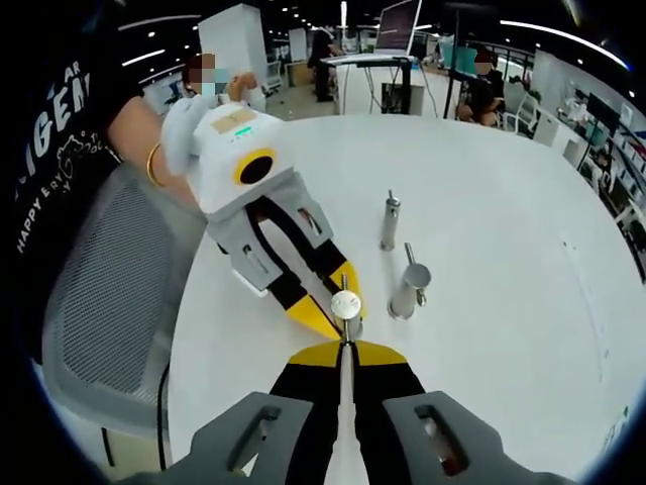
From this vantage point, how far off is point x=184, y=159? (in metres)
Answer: 0.09 m
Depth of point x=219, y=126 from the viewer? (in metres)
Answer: 0.09 m
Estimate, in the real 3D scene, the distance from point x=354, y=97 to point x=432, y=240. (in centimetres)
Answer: 200 cm
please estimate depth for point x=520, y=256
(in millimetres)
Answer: 207 mm
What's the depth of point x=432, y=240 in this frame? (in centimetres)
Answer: 23 cm
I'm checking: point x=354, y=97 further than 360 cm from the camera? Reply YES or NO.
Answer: NO
